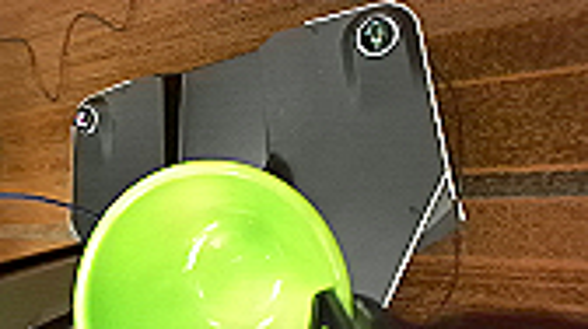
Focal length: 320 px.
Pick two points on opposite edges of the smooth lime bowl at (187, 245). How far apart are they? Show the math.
Real size: about 10.7 cm
Edges: (89, 245), (337, 245)
Size in pixels = 337 - 89 = 248 px
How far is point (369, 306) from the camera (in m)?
0.11
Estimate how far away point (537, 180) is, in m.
0.53
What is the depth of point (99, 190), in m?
0.61
